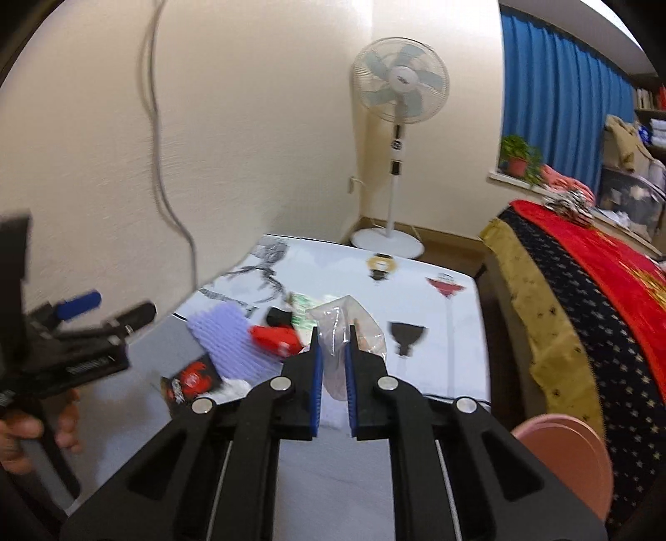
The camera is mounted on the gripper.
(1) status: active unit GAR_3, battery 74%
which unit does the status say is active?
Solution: the active unit is GAR_3.
(2) Can you estimate how far the potted plant at pixel column 518, row 157 is from the white pedestal fan at pixel column 400, row 83 (centimeters)?
Solution: approximately 100.1 centimetres
(3) The potted plant at pixel column 518, row 157 is it farther from camera than the surface at column 177, row 251?
Solution: yes
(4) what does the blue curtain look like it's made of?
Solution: fabric
(5) How far from the camera would you say the white pedestal fan at pixel column 400, row 83 is (centimeters)?
Solution: approximately 83.0 centimetres
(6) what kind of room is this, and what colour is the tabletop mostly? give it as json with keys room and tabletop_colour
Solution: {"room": "bedroom", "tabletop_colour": "white"}
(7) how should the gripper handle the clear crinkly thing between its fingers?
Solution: gently, with a light squeeze
